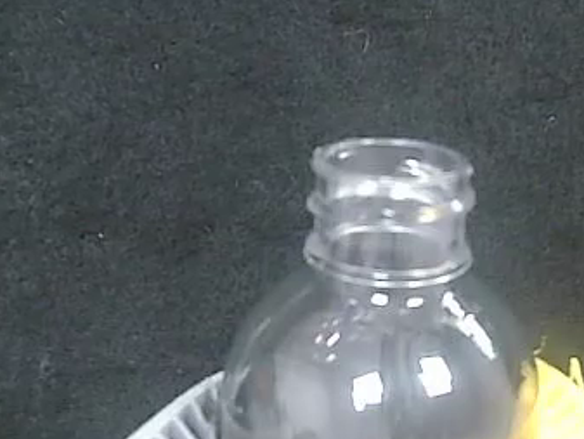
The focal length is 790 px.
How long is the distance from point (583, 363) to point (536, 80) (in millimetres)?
80

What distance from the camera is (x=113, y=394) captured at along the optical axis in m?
0.186

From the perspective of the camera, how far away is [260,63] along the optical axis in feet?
0.679

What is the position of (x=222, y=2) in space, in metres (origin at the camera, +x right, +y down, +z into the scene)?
(-0.017, -0.055, 0.210)

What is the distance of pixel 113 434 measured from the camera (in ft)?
0.616

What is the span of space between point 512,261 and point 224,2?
10.1 centimetres

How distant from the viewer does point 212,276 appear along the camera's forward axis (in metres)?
0.194

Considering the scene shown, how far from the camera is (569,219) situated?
0.212 metres

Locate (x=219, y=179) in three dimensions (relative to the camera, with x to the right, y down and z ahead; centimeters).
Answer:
(-1.8, -1.0, 19.9)

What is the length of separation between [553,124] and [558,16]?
0.105 ft

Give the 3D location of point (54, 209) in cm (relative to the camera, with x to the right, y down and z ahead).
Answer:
(-5.5, -0.2, 19.2)

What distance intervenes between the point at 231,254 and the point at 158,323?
0.079 feet

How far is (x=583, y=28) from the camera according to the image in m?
0.224

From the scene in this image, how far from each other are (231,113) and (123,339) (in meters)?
0.061

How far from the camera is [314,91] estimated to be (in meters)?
0.208

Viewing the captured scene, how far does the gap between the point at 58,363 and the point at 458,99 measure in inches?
4.79

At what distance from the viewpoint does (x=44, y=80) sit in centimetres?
19.8

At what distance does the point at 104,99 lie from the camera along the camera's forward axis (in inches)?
7.83
